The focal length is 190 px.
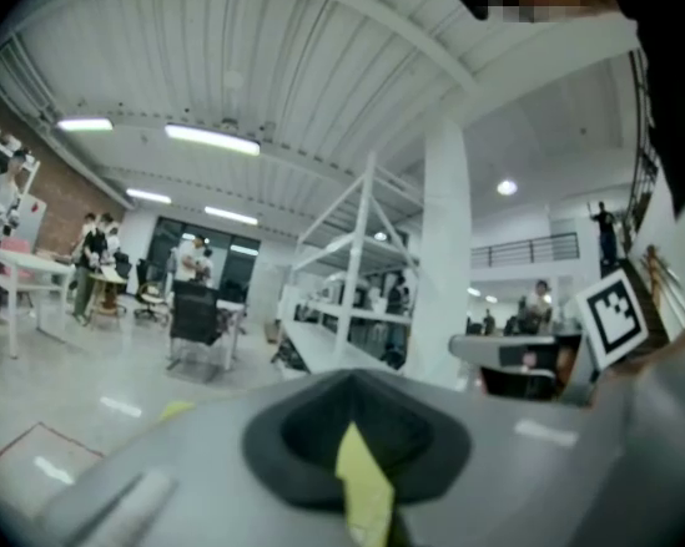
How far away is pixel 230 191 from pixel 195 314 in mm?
3028

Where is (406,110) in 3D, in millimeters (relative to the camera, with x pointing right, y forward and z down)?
(592, 1415, -1569)

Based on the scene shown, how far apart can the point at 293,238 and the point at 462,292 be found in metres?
5.148

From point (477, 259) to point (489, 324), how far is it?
2.669 metres

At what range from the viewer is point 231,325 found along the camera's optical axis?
1975mm

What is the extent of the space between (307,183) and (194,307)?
2515 millimetres

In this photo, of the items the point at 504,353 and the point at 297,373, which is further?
the point at 297,373

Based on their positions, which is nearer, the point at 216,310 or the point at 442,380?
the point at 442,380

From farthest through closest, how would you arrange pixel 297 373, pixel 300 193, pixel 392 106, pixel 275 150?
pixel 300 193 → pixel 275 150 → pixel 297 373 → pixel 392 106

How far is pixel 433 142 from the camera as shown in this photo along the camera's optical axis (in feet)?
3.969

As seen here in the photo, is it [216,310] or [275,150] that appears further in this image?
[275,150]

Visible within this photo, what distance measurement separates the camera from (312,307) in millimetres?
1396

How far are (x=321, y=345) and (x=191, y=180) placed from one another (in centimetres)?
416.7

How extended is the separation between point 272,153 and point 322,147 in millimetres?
644

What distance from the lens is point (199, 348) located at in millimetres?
2217

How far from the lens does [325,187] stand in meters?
3.058

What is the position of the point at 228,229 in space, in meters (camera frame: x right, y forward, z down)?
(-3.110, 4.680, -1.204)

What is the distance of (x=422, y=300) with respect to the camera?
1.040 metres

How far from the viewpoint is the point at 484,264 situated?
231.78 inches

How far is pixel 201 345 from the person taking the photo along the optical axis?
233.8cm

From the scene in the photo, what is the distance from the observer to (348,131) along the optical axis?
1829mm

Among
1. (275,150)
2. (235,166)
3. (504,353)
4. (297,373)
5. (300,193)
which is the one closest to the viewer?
(504,353)

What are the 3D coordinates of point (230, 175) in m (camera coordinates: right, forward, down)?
(-2.032, 2.916, -1.785)
